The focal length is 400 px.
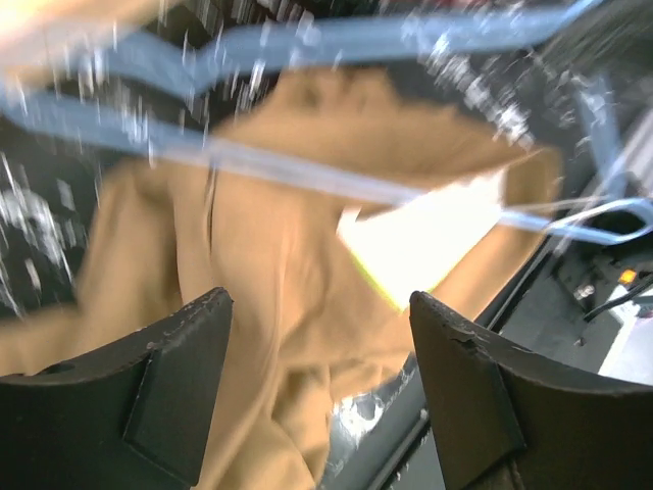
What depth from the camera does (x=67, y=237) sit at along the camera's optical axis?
0.276m

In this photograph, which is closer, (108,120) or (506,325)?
(108,120)

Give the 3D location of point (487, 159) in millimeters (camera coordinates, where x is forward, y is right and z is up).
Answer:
(274, 110, 61)

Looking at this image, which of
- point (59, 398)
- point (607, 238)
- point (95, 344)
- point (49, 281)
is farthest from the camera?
point (607, 238)

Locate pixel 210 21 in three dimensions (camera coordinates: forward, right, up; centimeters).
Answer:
(34.6, -10.3, 19.9)

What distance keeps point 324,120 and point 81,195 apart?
183 millimetres

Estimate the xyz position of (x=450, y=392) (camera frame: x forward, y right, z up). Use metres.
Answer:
(0.103, 0.032, -0.037)

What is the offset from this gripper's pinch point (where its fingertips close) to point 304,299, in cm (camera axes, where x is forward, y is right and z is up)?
(10.0, -1.3, -1.3)

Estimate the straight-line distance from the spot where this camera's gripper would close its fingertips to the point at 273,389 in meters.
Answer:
0.125

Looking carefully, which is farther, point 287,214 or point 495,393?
point 287,214

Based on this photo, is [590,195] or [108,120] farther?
[590,195]

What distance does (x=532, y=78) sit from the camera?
0.474 metres

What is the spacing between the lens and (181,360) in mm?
98

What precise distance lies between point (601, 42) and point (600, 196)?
394 millimetres

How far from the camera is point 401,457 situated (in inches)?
13.01

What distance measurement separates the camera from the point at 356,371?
0.293 m

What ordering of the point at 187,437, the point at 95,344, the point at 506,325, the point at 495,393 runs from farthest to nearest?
1. the point at 506,325
2. the point at 95,344
3. the point at 187,437
4. the point at 495,393

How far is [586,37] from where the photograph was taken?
0.486 ft

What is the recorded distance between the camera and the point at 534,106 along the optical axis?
1.529 ft

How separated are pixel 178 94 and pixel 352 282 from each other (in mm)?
214

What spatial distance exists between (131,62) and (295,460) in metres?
0.318

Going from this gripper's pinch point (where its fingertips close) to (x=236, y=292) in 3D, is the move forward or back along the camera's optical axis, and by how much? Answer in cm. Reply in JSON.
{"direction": "forward", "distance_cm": 7.4}

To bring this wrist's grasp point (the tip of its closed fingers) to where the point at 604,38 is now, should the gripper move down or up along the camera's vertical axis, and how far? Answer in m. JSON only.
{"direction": "up", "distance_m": 0.098}

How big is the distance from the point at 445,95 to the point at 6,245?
40.8 centimetres

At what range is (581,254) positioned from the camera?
434 millimetres

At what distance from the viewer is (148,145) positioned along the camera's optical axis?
306 mm

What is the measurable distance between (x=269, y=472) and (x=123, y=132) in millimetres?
261
